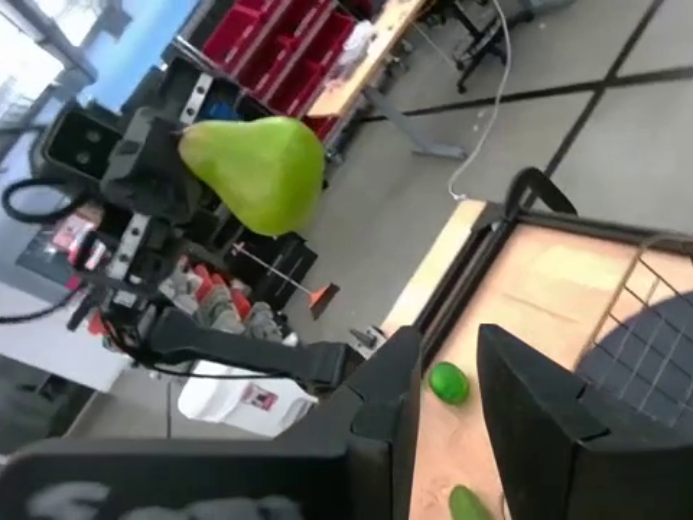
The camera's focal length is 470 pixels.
- For the pear at pixel (257, 159), what's the left/right correction for the gripper? Use a full sentence.
- Taken left-right from the claw, the pear at pixel (257, 159) is located 9.5 centimeters left.
- How much up or down, in gripper terms, separates the jaws' aim from the pear at pixel (257, 159)? Use a full sentence.
- Viewed through the wrist-mounted camera, the pear at pixel (257, 159) is displaced vertically from the gripper's boresight by 1.6 centimeters up.
- How far away along the pointing direction is the pear at pixel (257, 159) from the gripper fingertips? Use a full sentence.
- Only counting the approach direction, the pear at pixel (257, 159) is forward of the fingertip plane by 18.0 centimeters.
